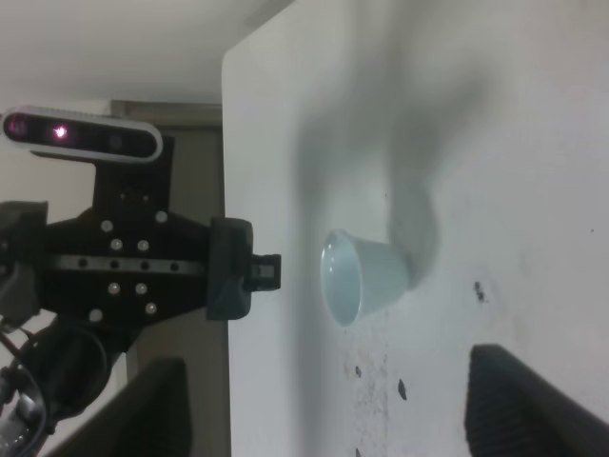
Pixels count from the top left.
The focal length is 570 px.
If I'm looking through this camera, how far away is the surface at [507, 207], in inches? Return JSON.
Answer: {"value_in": 10.4}
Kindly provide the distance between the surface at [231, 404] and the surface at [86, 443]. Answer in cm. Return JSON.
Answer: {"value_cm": 66.8}
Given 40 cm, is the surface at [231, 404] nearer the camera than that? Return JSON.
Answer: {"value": false}
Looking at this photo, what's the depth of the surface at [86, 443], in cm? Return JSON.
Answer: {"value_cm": 8.8}
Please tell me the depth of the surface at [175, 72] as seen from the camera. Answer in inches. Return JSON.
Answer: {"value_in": 30.5}
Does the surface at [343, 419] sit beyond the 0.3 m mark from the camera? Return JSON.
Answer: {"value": true}
